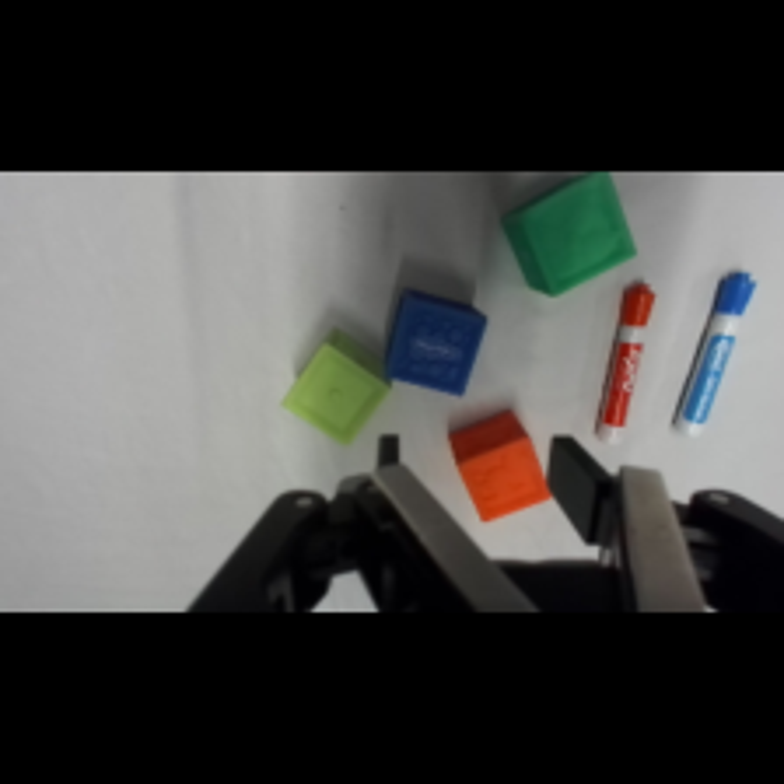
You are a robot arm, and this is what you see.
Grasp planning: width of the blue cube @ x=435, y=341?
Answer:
~5.8 cm
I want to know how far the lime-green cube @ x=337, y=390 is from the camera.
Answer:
~29.2 cm
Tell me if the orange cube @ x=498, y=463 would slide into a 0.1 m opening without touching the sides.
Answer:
Yes
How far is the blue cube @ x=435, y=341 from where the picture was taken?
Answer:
~28.1 cm
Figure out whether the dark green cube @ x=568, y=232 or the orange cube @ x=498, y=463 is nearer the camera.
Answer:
The dark green cube
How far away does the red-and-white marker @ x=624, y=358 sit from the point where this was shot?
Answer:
~32.4 cm
